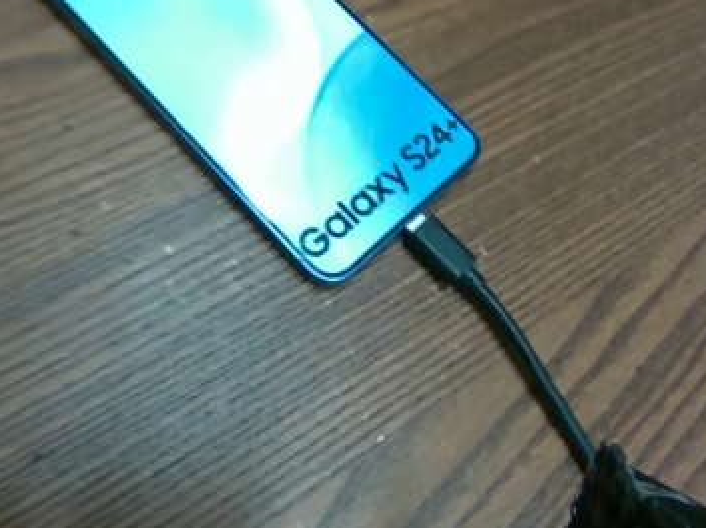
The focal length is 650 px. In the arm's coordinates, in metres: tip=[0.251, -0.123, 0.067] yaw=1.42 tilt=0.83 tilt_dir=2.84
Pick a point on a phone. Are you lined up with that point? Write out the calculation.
Phone: at (288, 96)
Going straight down, the gripper lands at: (226, 499)
Gap right in the picture ≈ 0.014 m
Gap up in the picture ≈ 0.117 m
Picture right, in the arm's axes = (cos(yaw), sin(yaw)) = (cos(1.42), sin(1.42)) = (0.150, 0.989)
Picture up, in the arm's axes = (-sin(yaw), cos(yaw)) = (-0.989, 0.150)
Move = gap right × picture right + gap up × picture up = 0.014 × (0.150, 0.989) + 0.117 × (-0.989, 0.150) = (-0.114, 0.031) m
New position = tip + move = (0.251, -0.123) + (-0.114, 0.031) = (0.137, -0.092) m
Distance to move = √((-0.114)² + 0.031²) = 0.118 m
Lined up (within 0.02 m)? 0.118 ≥ 0.02, so no
